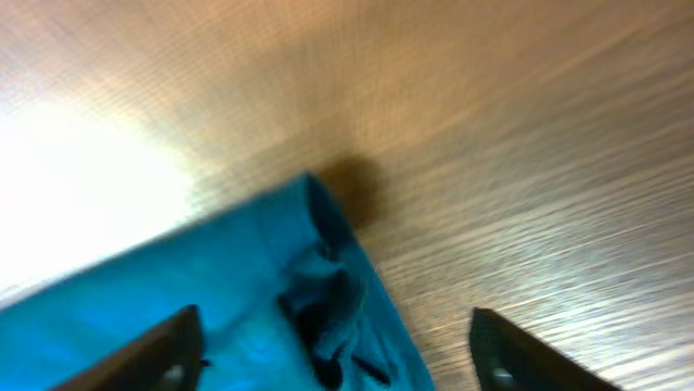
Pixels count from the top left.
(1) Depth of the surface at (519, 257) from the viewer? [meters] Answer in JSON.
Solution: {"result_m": 0.138}
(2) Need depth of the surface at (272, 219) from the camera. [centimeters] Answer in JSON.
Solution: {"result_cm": 14.1}
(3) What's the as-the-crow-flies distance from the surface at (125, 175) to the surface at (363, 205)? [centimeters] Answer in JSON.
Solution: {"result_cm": 10.0}
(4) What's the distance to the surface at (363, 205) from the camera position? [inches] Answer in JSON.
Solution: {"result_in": 5.5}
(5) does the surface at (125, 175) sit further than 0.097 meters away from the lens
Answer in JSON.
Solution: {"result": true}
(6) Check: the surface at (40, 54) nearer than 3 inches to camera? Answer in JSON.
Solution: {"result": false}
